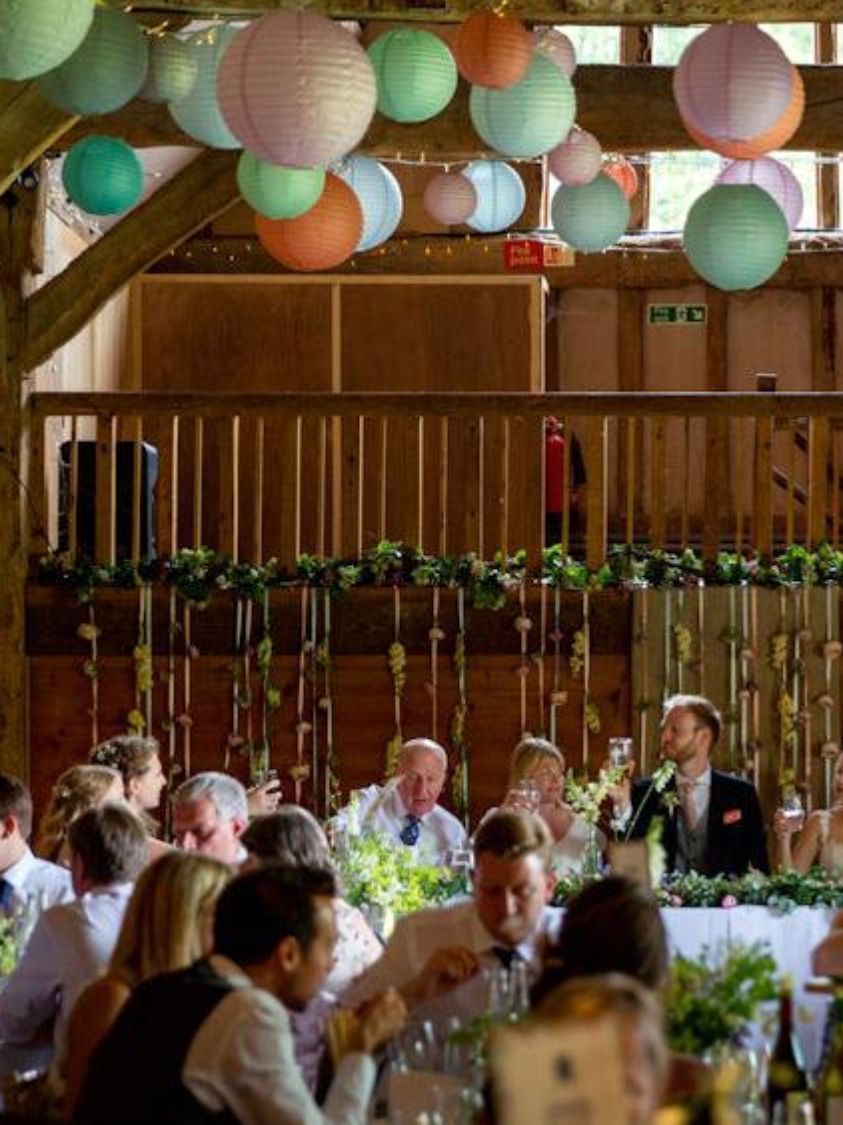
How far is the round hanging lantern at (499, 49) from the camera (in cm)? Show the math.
Edge pixels: (453, 48), (535, 48)
Real size ≈ 26.8 cm
Apparent size = 535 − 453 = 82 px
Focal length ≈ 2350 px
Distance = focal length × real size ÷ apparent size = 2350 × 26.8 ÷ 82 = 768.0 cm
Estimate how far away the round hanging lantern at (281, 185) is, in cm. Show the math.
Edge pixels: (235, 173), (323, 192)
Real size ≈ 32.4 cm
Apparent size = √((323 − 235)² + (192 − 173)²) = 90 px
Distance = focal length × real size ÷ apparent size = 2350 × 32.4 ÷ 90 = 846.0 cm
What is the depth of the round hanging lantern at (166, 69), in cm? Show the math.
Edge pixels: (169, 34), (169, 104)
Real size ≈ 23.4 cm
Apparent size = 104 − 34 = 70 px
Distance = focal length × real size ÷ apparent size = 2350 × 23.4 ÷ 70 = 785.6 cm
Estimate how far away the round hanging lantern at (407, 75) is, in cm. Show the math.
Edge pixels: (411, 27), (411, 125)
Real size ≈ 32.0 cm
Apparent size = 125 − 27 = 98 px
Distance = focal length × real size ÷ apparent size = 2350 × 32.0 ÷ 98 = 767.3 cm
